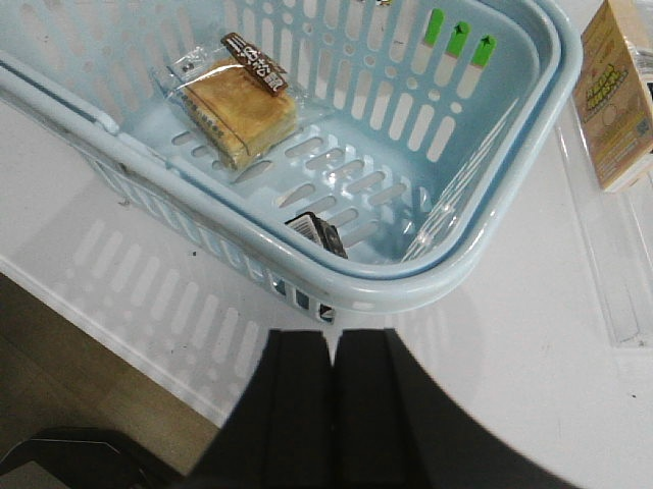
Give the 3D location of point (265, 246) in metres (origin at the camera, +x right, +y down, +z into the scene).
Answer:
(-0.025, 0.006, 0.215)

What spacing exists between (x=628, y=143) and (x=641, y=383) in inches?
7.64

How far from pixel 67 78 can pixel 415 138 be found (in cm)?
26.7

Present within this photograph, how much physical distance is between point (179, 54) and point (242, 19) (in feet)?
0.209

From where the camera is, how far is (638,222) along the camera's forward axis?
0.452 meters

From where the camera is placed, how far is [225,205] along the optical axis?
223 mm

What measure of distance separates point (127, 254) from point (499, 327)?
0.995 ft

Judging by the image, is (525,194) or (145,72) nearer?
(145,72)

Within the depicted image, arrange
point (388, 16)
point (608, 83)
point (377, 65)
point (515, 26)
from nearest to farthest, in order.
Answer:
point (515, 26) → point (388, 16) → point (377, 65) → point (608, 83)

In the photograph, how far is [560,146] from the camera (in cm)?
48.5

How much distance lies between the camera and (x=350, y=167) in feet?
1.477

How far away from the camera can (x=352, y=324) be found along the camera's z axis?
37.1 centimetres

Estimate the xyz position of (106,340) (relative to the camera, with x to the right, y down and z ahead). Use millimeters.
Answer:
(-161, 80, 376)

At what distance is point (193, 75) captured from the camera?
0.416 m

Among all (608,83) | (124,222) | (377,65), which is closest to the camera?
(377,65)

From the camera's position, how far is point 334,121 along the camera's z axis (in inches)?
18.16

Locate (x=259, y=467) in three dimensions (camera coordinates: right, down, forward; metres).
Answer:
(-0.009, 0.033, 0.071)

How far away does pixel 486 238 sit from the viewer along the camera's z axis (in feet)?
0.735

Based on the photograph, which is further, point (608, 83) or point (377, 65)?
point (608, 83)

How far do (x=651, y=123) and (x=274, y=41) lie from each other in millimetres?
310

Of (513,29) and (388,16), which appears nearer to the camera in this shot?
(513,29)

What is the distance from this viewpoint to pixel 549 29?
28.8 cm

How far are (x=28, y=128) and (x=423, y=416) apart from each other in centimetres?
47.7
